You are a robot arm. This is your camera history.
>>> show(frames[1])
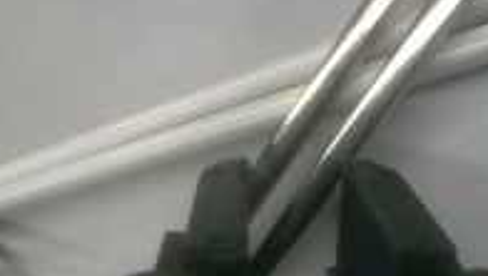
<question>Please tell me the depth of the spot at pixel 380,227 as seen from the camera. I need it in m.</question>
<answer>0.07 m.</answer>
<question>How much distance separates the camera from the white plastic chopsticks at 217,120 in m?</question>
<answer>0.11 m.</answer>
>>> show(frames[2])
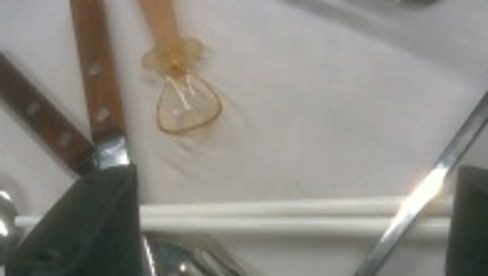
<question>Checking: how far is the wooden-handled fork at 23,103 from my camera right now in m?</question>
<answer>0.24 m.</answer>
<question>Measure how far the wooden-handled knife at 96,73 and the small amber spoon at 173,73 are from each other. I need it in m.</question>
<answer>0.04 m.</answer>
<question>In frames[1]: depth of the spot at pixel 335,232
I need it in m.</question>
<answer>0.10 m.</answer>
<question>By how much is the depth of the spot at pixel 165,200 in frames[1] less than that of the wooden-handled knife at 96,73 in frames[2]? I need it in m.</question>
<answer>0.11 m.</answer>
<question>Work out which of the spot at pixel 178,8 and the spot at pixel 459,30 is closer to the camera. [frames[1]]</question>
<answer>The spot at pixel 459,30.</answer>
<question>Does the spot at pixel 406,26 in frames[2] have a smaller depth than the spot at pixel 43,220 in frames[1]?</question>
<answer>No.</answer>
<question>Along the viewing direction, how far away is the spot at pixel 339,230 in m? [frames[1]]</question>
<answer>0.09 m.</answer>
